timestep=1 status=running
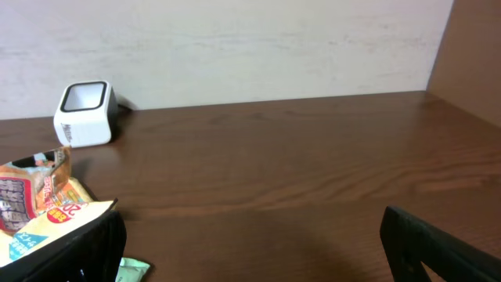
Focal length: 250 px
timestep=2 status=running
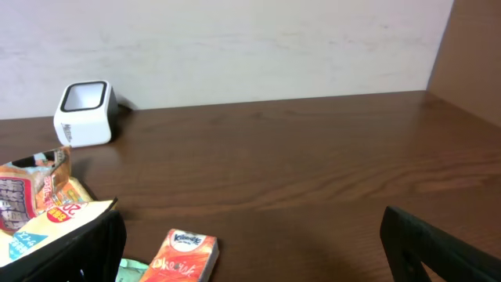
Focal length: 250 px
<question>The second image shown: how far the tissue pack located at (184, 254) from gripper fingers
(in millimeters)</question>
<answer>169 millimetres.</answer>
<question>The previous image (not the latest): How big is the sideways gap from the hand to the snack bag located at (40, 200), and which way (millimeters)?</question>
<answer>267 millimetres to the left.</answer>
